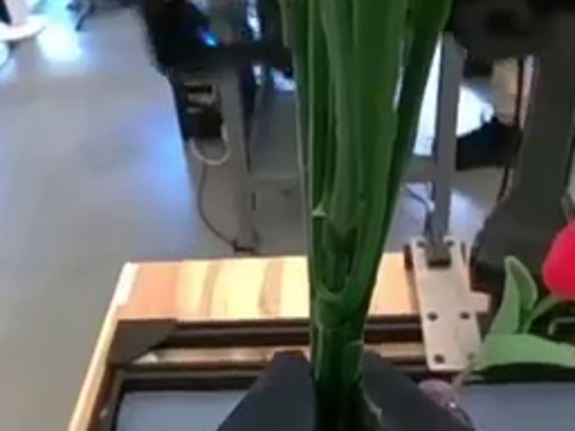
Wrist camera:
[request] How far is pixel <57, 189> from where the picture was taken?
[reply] 2.615 metres
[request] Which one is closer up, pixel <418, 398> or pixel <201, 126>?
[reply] pixel <418, 398>
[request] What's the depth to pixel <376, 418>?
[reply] 0.081 metres
